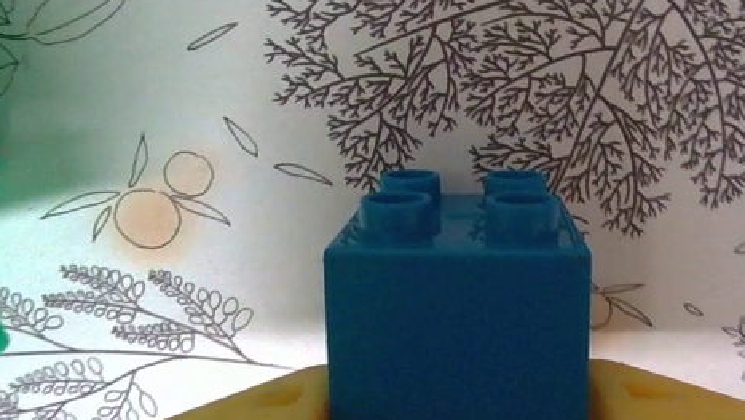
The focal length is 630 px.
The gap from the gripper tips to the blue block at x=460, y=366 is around 2 centimeters.
